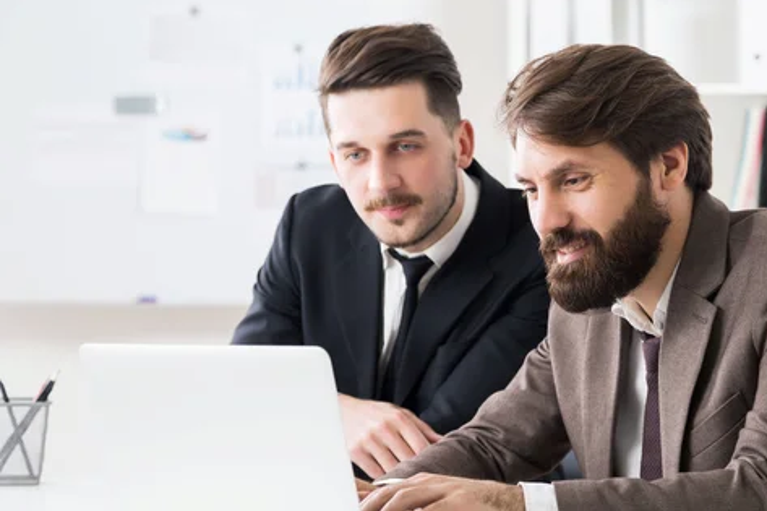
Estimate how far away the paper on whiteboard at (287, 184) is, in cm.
397.3
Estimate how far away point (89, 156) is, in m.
3.936
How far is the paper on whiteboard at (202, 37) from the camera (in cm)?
395.5
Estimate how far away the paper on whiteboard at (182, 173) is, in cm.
395.7
